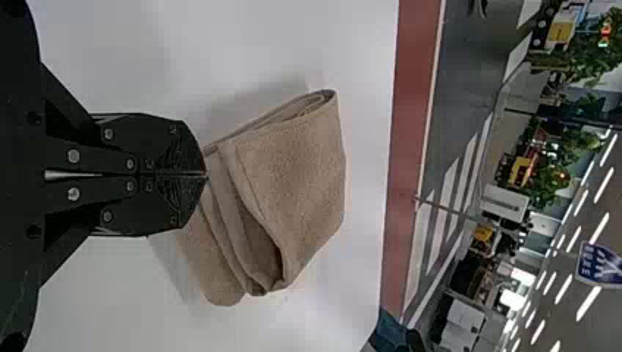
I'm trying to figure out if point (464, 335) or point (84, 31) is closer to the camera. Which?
point (84, 31)
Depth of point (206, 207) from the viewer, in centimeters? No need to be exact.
28 cm
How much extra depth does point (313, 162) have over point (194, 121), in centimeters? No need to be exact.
7 cm
